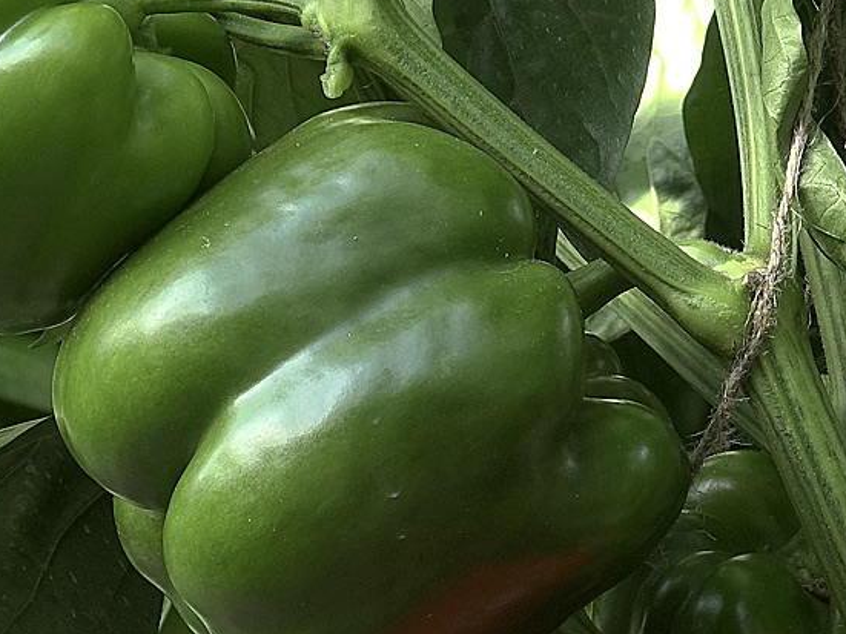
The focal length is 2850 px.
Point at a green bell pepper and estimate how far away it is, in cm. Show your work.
Location: (361, 421)
Endpoints: (163, 229), (565, 613)
Size in pixels = √((565 − 163)² + (613 − 229)²) = 556 px
True size ≈ 8.3 cm
Distance from the camera = focal length × true size / size in pixels = 2850 × 8.3 / 556 = 42.5 cm
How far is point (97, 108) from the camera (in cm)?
43.1
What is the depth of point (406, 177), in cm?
42.8
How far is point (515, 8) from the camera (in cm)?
52.1
